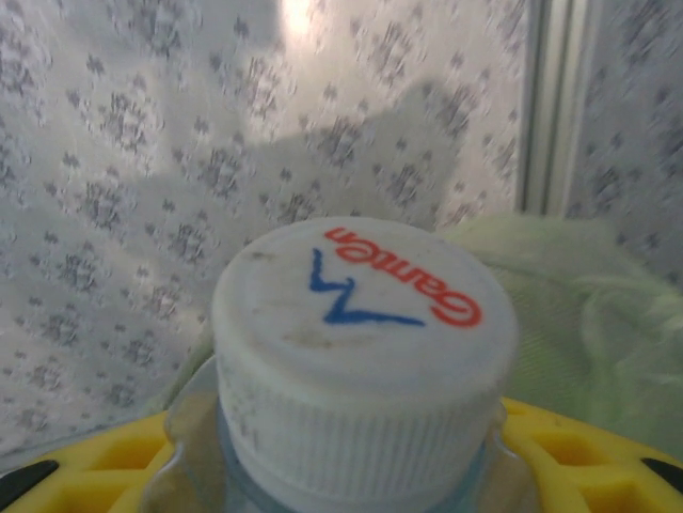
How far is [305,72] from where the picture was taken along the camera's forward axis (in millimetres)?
350

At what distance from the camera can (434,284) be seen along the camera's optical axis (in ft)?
0.219

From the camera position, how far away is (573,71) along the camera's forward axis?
354 mm

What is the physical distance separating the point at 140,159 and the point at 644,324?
0.381 metres

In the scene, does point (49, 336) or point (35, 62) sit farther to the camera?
point (49, 336)

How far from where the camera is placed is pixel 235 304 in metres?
0.061

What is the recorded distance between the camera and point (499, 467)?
2.50 inches

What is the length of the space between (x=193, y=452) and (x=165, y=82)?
340 millimetres

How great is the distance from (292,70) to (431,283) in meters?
0.328

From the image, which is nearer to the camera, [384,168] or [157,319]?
[384,168]

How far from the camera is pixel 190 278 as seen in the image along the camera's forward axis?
451 millimetres

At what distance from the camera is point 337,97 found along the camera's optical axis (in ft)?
1.206

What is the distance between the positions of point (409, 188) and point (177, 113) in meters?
0.231

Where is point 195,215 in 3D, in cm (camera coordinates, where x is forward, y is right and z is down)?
(40.8, -14.4, -4.1)

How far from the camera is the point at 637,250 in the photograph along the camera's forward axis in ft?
1.161

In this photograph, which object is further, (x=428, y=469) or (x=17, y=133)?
(x=17, y=133)

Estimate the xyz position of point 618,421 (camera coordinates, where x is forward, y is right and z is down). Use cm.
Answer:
(20.8, 13.9, 8.3)
